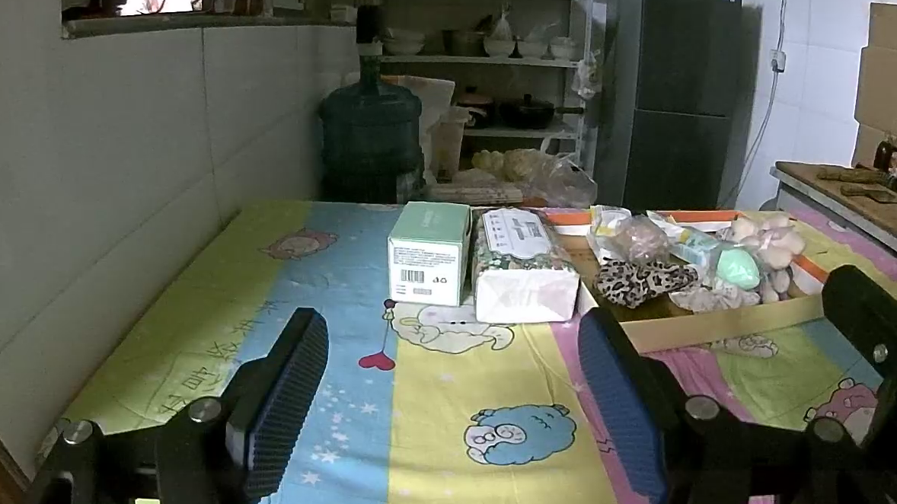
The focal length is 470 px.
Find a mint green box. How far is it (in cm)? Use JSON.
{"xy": [428, 243], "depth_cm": 39.9}
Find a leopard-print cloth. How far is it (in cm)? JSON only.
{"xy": [627, 284], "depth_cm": 40.7}
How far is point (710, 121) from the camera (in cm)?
205.0
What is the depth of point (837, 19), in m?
1.366
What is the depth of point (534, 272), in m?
0.376
